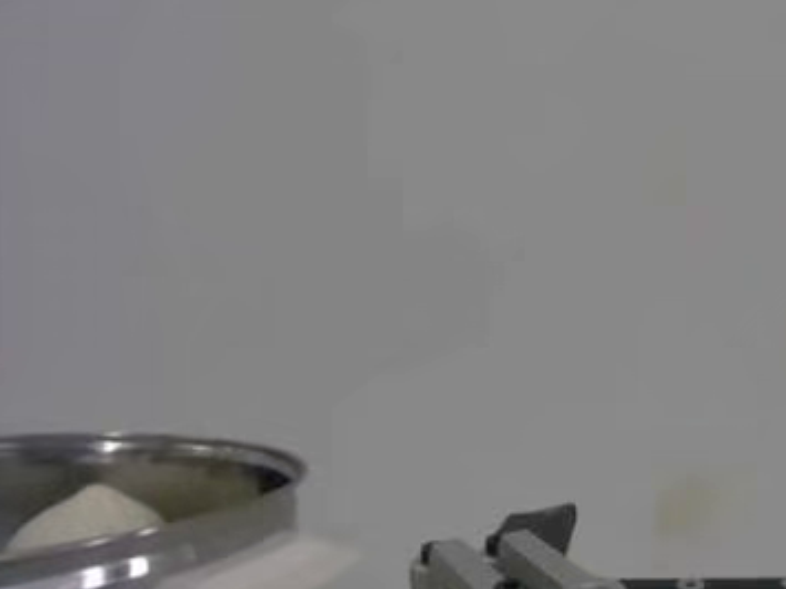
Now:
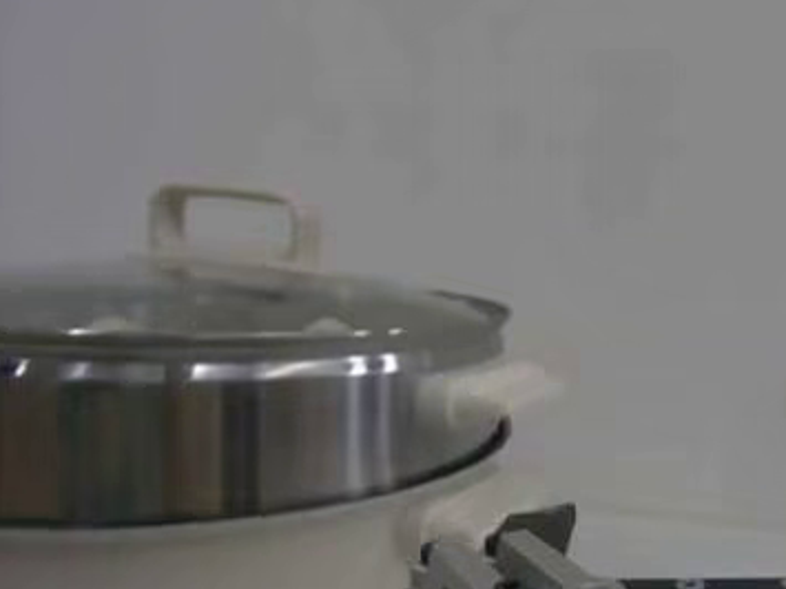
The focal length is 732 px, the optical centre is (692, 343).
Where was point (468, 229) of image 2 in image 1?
[308, 357]
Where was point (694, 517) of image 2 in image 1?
out of view
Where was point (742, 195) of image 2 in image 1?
[596, 318]
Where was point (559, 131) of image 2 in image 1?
[406, 256]
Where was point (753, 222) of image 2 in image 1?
[609, 344]
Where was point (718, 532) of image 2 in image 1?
out of view
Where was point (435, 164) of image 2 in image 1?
[272, 291]
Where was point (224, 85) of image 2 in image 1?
[30, 208]
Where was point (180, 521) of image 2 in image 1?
out of view
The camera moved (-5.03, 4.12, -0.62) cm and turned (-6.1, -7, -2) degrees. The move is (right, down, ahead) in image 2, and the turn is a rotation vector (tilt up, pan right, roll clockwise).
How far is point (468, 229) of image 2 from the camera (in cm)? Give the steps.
Same point in image 1: (308, 357)
Lens distortion: small
Without the rotation = (308, 357) rotated by (6.1, 7, 2) degrees = (415, 269)
Disparity in x = 415 - 468 = -53 px
Pixels from centre = 415 - 692 = -277 px
Depth = (focal length * move right - pixels from centre * move ahead) / disparity = (732 * (-5.03) - (-277) * (-0.62)) / (-53) = (-3681.96 - 171.74) / (-53) = -3853.7 / (-53) = 72.7 cm
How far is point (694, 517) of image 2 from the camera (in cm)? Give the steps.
Same point in image 1: out of view, so can't triangulate
Depth by eye ~ 70.8 cm
